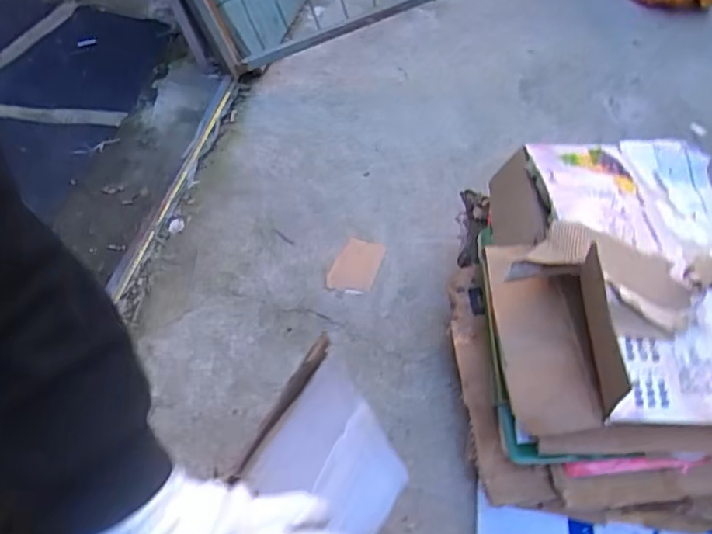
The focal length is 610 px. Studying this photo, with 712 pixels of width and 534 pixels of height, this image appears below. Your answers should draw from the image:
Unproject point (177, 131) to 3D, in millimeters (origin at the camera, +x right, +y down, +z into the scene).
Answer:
(-463, -351, 1573)

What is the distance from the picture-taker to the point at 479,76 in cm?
164.1

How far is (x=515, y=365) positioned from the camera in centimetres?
86.3

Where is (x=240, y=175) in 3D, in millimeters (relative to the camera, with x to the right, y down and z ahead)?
(-279, -222, 1462)

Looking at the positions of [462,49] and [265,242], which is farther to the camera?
[462,49]

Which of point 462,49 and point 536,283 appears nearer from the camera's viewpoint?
point 536,283

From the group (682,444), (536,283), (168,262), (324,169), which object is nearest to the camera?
(682,444)

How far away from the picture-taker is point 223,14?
1491 millimetres

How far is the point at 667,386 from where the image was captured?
770 millimetres

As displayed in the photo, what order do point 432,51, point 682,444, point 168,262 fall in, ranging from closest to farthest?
point 682,444 < point 168,262 < point 432,51

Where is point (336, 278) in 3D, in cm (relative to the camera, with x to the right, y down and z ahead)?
(-4.0, 2.3, 126.8)

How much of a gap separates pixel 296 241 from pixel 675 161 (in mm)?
748

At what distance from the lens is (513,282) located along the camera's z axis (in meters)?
0.90

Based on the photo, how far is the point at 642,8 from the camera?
179.0 cm

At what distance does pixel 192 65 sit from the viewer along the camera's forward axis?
1.74 metres

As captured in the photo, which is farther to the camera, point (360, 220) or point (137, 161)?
point (137, 161)

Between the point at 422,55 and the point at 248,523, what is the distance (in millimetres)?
1533

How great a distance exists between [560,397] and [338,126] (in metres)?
0.96

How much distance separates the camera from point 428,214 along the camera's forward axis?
1354mm

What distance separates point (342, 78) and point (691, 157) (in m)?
0.92

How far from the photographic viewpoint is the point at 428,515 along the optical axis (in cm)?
100.0

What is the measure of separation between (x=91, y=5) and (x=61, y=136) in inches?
20.02

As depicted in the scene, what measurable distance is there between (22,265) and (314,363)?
0.28 meters
